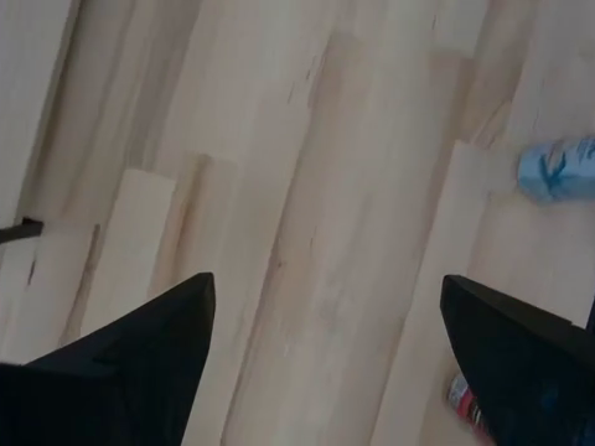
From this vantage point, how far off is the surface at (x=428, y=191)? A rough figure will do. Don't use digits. Thirty-seven centimetres
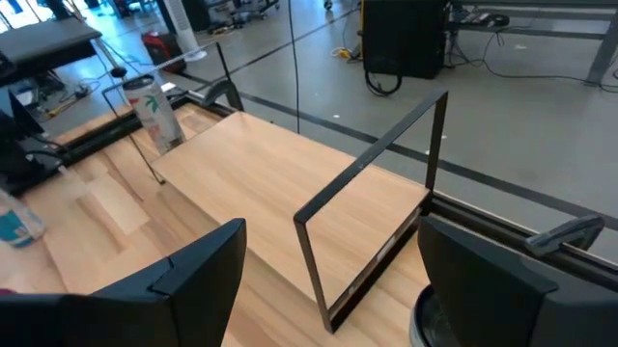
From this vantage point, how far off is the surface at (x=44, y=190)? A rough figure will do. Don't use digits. Sixty centimetres
